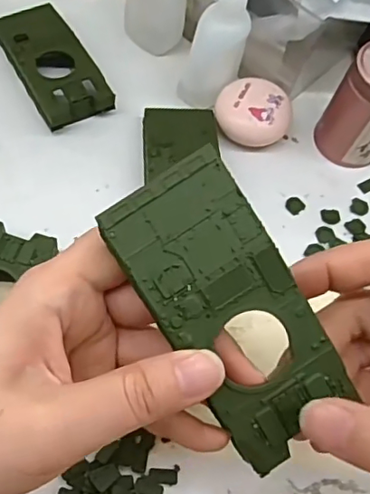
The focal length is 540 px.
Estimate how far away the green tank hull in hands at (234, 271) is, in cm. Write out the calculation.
Edge pixels: (123, 198), (285, 462)
Real size ≈ 10.3 cm
Size in pixels = sqrt((285 - 123)^2 + (462 - 198)^2) = 310 px
Distance = focal length * real size / size in pixels = 540 * 10.3 / 310 = 17.9 cm
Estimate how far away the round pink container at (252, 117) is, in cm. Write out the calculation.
Edge pixels: (213, 113), (291, 113)
Real size ≈ 5.1 cm
Size in pixels = 291 - 213 = 78 px
Distance = focal length * real size / size in pixels = 540 * 5.1 / 78 = 35.3 cm
